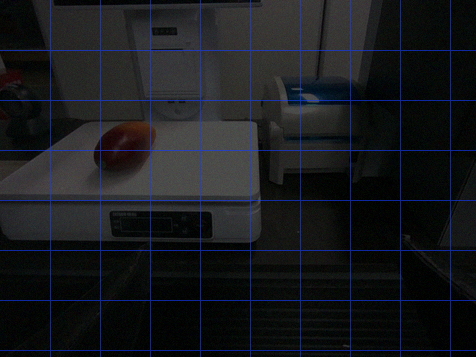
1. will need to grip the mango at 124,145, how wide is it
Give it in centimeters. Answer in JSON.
{"result_cm": 7.7}
